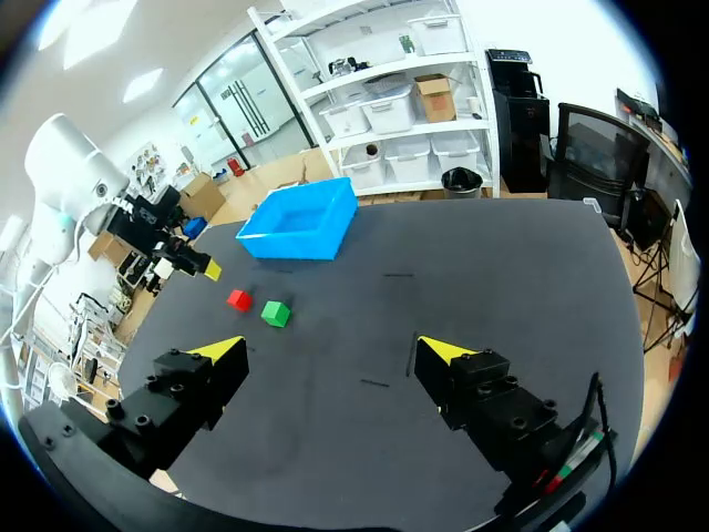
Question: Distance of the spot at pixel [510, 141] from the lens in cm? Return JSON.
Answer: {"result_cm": 103.1}

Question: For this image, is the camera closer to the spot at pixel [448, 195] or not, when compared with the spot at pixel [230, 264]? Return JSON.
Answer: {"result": false}

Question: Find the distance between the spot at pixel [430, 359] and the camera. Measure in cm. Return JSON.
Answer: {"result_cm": 9.3}

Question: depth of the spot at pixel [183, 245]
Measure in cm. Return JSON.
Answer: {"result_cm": 28.7}

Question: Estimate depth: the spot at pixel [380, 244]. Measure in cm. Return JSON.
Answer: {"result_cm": 39.9}

